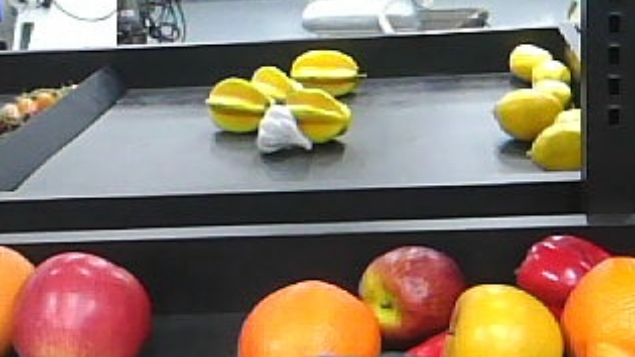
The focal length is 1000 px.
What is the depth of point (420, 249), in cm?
74.3
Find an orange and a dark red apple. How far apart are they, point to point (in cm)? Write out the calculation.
Orange: pixel (309, 321), depth: about 62.2 cm
Dark red apple: pixel (83, 313), depth: about 67.8 cm
Gap in the image plane: about 15.6 cm
Depth gap = 67.8 - 62.2 = 5.6 cm
Distance = sqrt(gap in the image plane^2 + depth gap^2) = sqrt(15.6^2 + 5.6^2) = 16.6 cm
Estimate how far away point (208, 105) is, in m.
1.449
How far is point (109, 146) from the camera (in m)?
1.295
